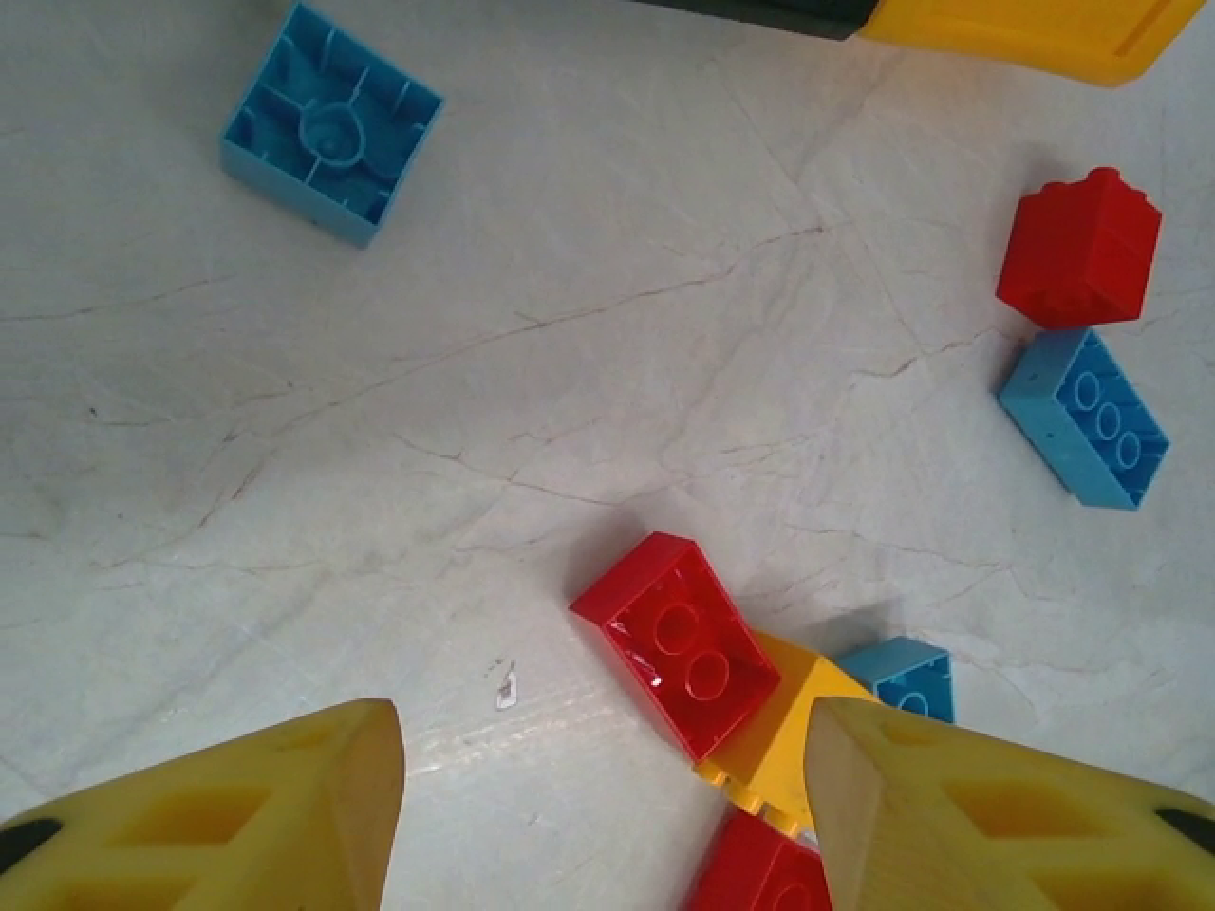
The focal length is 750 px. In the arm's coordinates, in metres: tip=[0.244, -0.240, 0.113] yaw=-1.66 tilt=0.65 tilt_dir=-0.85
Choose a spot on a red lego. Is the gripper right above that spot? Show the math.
Red lego: at (1083, 245)
Where the gripper would land: (415, 608)
Offset right in the picture: about 0.206 m
Offset up in the picture: about 0.102 m
Picture right, in the arm's axes = (cos(yaw), sin(yaw)) = (cos(-1.66), sin(-1.66)) = (-0.089, -0.996)
Picture up, in the arm's axes = (-sin(yaw), cos(yaw)) = (0.996, -0.089)
Move = offset right * picture right + offset up * picture up = 0.206 * (-0.089, -0.996) + 0.102 * (0.996, -0.089) = (0.083, -0.214) m
Target = tip + move = (0.244, -0.240) + (0.083, -0.214) = (0.327, -0.454) m
Length of the move = sqrt(0.083^2 + (-0.214)^2) = 0.230 m
Lined up (within 0.02 m)? 0.230 >= 0.02, so no
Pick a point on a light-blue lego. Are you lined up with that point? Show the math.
Light-blue lego: at (904, 672)
Where the gripper would land: (415, 608)
Offset right in the picture: about 0.135 m
Offset up in the picture: about -0.028 m
Picture right, in the arm's axes = (cos(yaw), sin(yaw)) = (cos(-1.66), sin(-1.66)) = (-0.089, -0.996)
Picture up, in the arm's axes = (-sin(yaw), cos(yaw)) = (0.996, -0.089)
Move = offset right * picture right + offset up * picture up = 0.135 * (-0.089, -0.996) + (-0.028) * (0.996, -0.089) = (-0.040, -0.132) m
Target = tip + move = (0.244, -0.240) + (-0.040, -0.132) = (0.204, -0.372) m
Length of the move = sqrt((-0.040)^2 + (-0.132)^2) = 0.138 m
Lined up (within 0.02 m)? 0.138 >= 0.02, so no
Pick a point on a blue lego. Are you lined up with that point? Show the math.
Blue lego: at (327, 131)
Where the gripper would land: (415, 608)
Offset right in the picture: about -0.021 m
Offset up in the picture: about 0.103 m
Picture right, in the arm's axes = (cos(yaw), sin(yaw)) = (cos(-1.66), sin(-1.66)) = (-0.089, -0.996)
Picture up, in the arm's axes = (-sin(yaw), cos(yaw)) = (0.996, -0.089)
Move = offset right * picture right + offset up * picture up = -0.021 * (-0.089, -0.996) + 0.103 * (0.996, -0.089) = (0.104, 0.012) m
Target = tip + move = (0.244, -0.240) + (0.104, 0.012) = (0.348, -0.228) m
Length of the move = sqrt(0.104^2 + 0.012^2) = 0.105 m
Lined up (within 0.02 m)? 0.105 >= 0.02, so no
